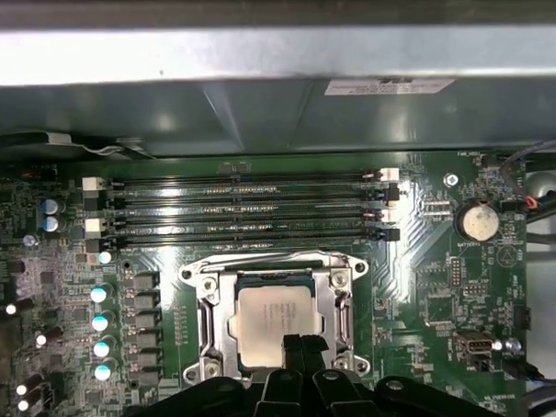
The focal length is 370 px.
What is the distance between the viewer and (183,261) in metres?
0.196

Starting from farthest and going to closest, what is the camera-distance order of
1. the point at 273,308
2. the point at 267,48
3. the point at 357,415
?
the point at 273,308, the point at 357,415, the point at 267,48

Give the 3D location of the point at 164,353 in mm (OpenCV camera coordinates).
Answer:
(-62, 79, 197)

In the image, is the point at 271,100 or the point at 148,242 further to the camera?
the point at 148,242

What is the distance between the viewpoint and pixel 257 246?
19.7 centimetres

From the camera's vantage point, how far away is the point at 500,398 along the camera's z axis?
0.205 meters

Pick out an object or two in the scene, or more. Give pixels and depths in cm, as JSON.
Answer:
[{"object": "green motherboard", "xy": [427, 300], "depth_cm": 20.2}, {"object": "thin shiny metal cpu cover", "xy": [339, 304], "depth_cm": 19.4}, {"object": "small flat square cpu", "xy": [277, 324], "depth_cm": 19.1}]

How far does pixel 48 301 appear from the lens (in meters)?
0.194

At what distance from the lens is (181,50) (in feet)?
0.155

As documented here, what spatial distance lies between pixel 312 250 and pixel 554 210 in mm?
147

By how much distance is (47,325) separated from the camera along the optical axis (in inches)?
7.64

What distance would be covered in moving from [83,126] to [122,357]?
127 mm

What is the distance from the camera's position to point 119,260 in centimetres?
19.5

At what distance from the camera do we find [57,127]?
13.8cm

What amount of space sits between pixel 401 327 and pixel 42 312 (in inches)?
7.71

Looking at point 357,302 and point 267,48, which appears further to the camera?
point 357,302

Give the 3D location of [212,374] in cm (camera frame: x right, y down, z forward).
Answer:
(-3.5, 8.8, 19.2)

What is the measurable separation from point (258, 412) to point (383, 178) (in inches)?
5.04
